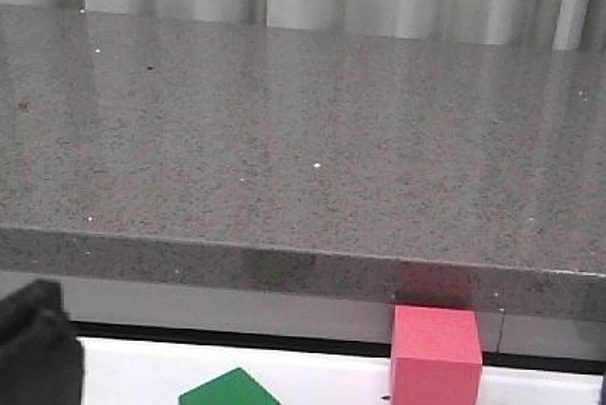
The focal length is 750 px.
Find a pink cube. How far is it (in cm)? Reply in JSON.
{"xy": [435, 378], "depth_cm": 51.4}
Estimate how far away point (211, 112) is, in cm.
79.8
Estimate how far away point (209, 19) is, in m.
1.138
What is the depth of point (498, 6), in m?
1.104
